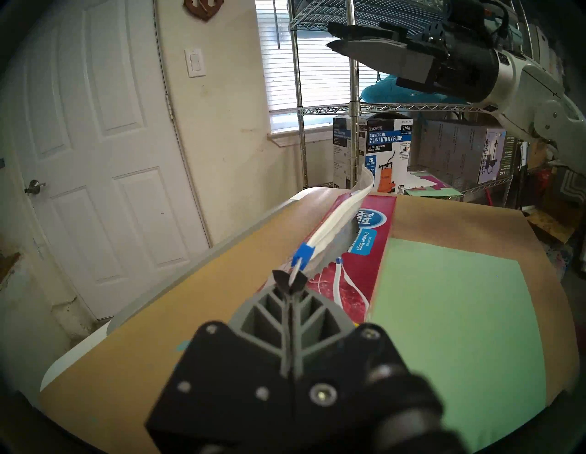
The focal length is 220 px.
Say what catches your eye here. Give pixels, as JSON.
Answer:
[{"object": "zipper", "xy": [302, 255]}]

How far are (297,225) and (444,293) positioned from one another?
0.244m

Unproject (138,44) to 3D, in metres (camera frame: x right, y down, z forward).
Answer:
(-0.628, -0.742, 0.719)

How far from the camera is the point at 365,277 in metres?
0.173

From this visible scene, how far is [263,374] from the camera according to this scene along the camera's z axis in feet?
0.193

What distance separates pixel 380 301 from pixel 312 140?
103.4 cm

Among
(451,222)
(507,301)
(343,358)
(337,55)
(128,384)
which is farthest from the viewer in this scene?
(337,55)

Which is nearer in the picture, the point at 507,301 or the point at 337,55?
the point at 507,301

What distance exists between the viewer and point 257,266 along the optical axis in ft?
0.978

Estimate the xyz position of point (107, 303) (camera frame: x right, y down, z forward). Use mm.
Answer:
(-1066, 447, 1117)

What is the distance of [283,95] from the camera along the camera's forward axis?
1.037m

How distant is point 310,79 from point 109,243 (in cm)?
130.6

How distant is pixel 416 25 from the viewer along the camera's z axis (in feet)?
2.534

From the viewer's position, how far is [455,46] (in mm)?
165

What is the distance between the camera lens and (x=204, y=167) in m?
1.000

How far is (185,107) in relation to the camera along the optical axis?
2.859ft

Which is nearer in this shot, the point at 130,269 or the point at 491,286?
the point at 491,286

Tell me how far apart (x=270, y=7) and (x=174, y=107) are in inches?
24.66
